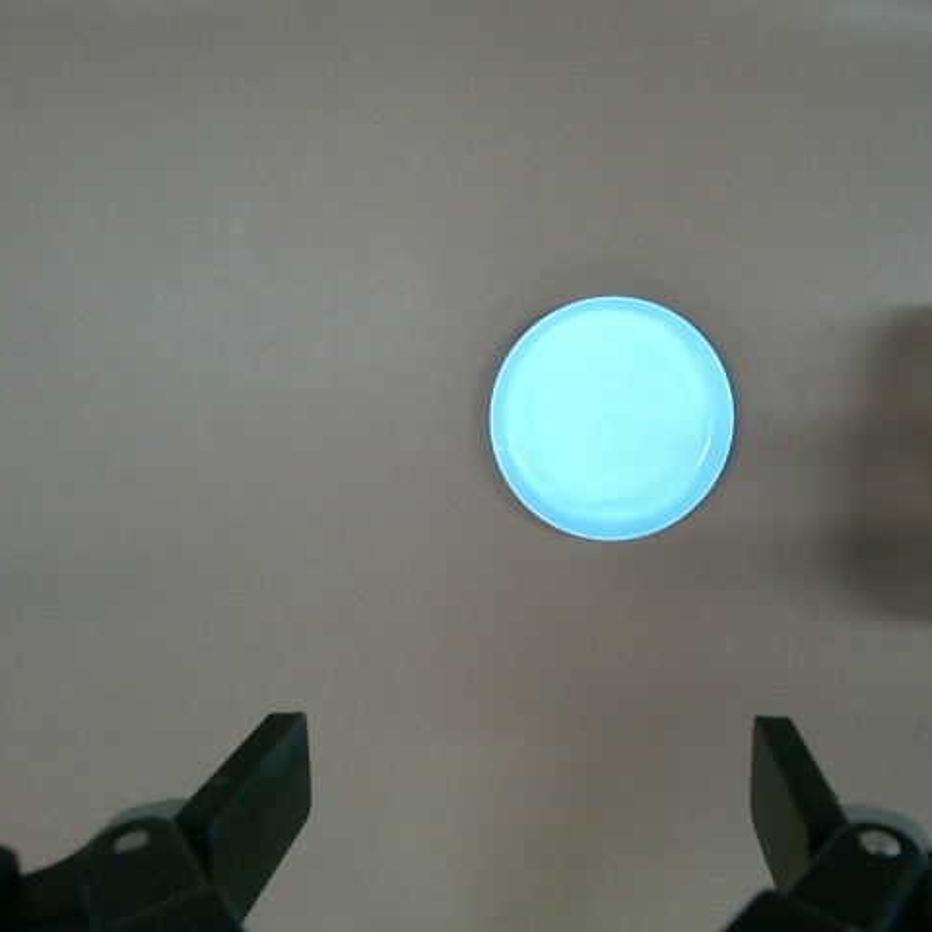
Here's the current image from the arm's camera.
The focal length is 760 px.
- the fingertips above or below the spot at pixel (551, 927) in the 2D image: above
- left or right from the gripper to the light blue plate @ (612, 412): right
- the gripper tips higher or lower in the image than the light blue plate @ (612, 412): lower
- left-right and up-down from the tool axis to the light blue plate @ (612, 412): right by 37 mm / up by 73 mm
